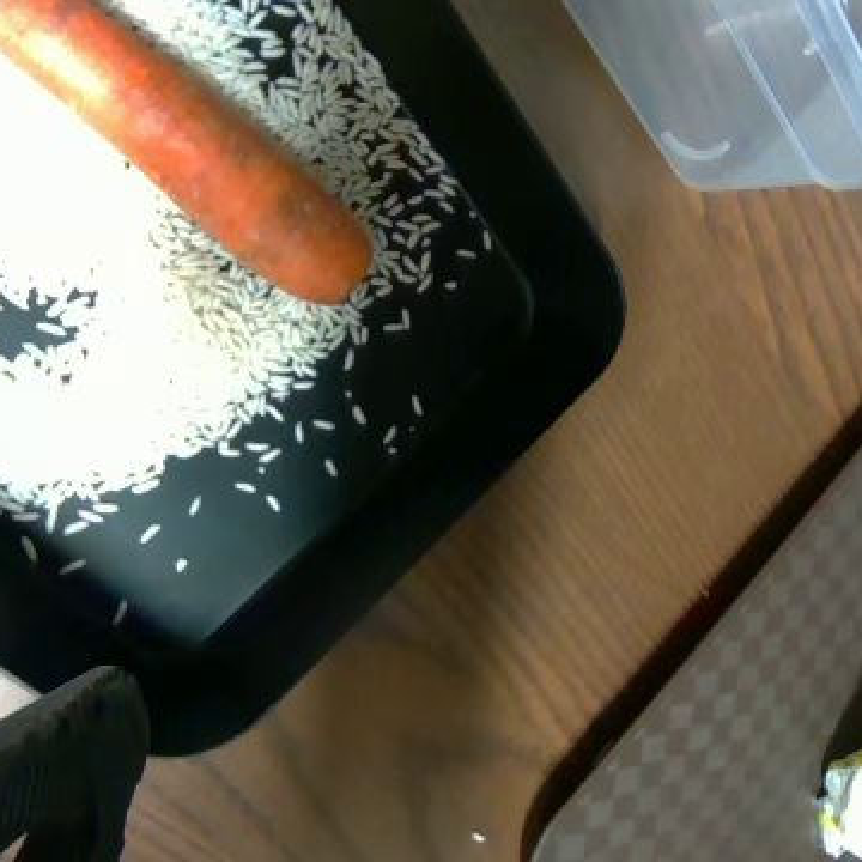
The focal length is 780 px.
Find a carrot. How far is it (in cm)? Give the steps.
Location: (197, 144)
Endpoints: (133, 162), (202, 82)
Size in the image = sqrt((202 - 133)^2 + (162 - 82)^2) = 106 px
True size: about 2.6 cm
Distance = focal length * true size / size in the image = 780 * 2.6 / 106 = 19.1 cm
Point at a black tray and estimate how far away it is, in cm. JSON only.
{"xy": [228, 630], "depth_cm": 23.2}
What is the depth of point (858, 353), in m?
0.351
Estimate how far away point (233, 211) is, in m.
0.190
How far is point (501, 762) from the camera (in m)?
0.297
